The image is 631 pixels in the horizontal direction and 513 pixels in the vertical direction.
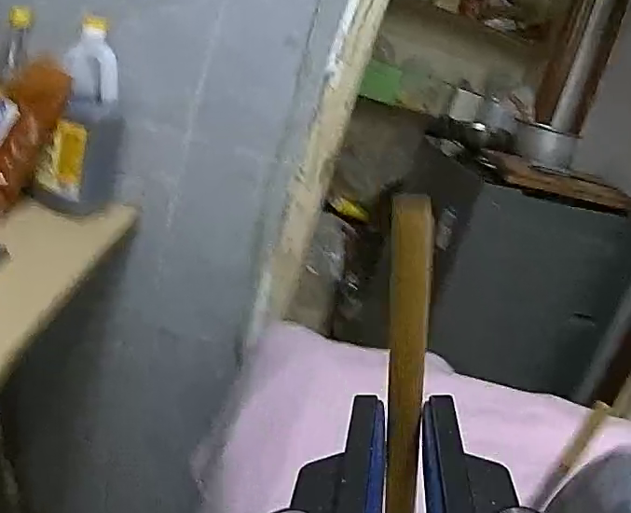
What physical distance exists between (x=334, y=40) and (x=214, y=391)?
57.3 cm

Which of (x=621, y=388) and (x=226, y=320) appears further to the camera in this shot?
(x=621, y=388)

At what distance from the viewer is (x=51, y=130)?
2.161 feet

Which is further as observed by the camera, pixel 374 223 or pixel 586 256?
pixel 374 223

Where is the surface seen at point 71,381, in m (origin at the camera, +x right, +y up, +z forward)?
(-0.425, -0.210, 0.910)

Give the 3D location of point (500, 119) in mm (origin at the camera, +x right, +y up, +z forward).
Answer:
(543, 410, 1611)

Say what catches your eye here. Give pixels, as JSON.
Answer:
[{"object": "long wooden handle", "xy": [408, 326]}]

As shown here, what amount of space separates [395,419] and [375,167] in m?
2.04

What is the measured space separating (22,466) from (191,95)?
78.3cm

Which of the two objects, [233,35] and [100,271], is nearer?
[233,35]

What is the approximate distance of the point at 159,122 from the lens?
76.1cm

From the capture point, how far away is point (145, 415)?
937mm

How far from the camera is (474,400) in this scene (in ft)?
1.84

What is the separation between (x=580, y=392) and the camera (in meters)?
1.34

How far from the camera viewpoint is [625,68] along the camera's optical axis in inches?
61.61

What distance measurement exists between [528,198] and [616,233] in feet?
0.86

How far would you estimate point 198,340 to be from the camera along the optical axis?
88.5 cm

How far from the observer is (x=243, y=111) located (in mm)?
760
